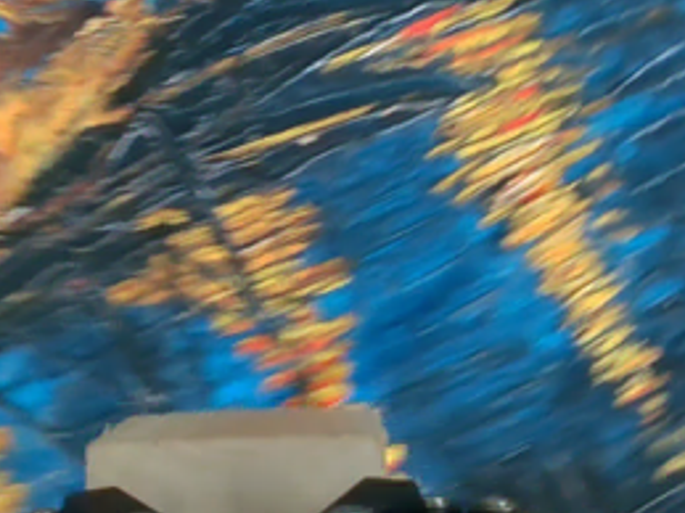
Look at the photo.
Quick one: depth of the point at (70, 292), in millimetres? Just the number.
428
In three-dimensional space, how far apart are the point at (70, 292) and the point at (144, 157), in millimetres? Just the number.
56
In this picture, how far from the camera is the point at (392, 138), in millimetres? Just the number.
446
Could you estimate how far the point at (567, 485) is from the camera, in millimetres? Just the number.
487
What's the distance from my viewpoint to the point at (281, 384), in millimetres? Just the number.
453
